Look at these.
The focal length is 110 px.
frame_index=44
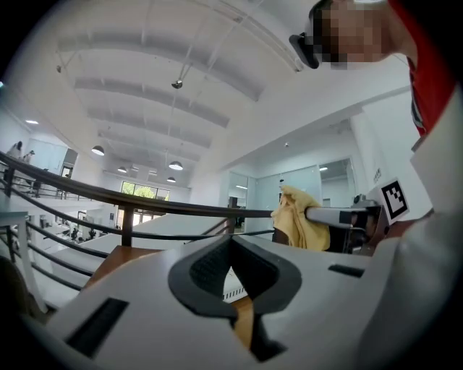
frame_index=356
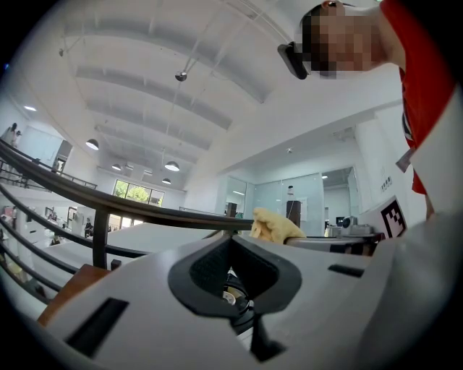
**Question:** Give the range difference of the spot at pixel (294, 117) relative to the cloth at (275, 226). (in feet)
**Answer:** Just about 4.7ft.

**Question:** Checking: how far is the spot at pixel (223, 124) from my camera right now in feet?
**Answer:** It's roughly 11.1ft from the lens.

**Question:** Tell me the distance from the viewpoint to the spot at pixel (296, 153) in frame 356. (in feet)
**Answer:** 10.5ft, roughly.

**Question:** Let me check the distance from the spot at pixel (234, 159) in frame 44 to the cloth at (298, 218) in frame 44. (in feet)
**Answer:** Estimated: 9.2ft.

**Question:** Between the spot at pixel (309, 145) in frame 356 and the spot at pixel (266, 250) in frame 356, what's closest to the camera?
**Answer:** The spot at pixel (266, 250) in frame 356 is nearer the lens.

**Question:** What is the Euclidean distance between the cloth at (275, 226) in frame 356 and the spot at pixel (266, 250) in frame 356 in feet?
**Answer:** The distance is about 0.2ft.

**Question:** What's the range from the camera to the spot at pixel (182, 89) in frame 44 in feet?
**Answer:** It's roughly 7.4ft from the lens.

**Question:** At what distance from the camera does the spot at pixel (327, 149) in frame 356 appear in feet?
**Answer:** I'd say 8.2ft.

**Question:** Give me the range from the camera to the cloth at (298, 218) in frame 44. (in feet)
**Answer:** About 0.5ft.

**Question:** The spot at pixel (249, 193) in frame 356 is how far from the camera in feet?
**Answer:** Roughly 14.5ft.

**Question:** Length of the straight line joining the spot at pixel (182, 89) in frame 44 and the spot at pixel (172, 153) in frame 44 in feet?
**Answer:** It comes to 11.3ft.

